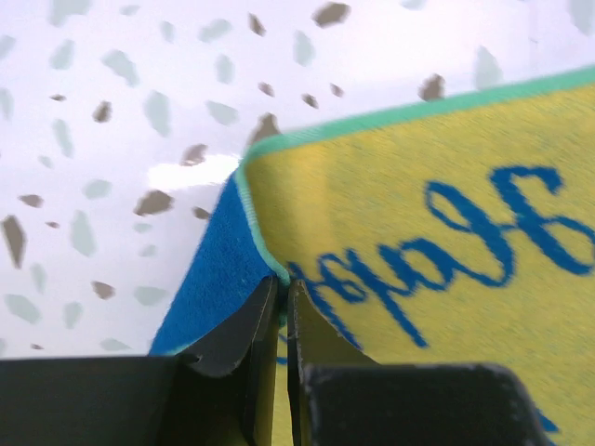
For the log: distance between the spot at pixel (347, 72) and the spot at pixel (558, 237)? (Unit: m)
Approximately 0.110m
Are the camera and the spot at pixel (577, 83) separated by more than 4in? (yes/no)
Yes
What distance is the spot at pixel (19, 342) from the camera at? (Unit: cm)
Approximately 18.8cm
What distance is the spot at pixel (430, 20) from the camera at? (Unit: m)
Approximately 0.143m
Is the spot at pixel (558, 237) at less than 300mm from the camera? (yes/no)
Yes
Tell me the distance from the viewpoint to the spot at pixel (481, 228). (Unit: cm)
Approximately 14.9cm
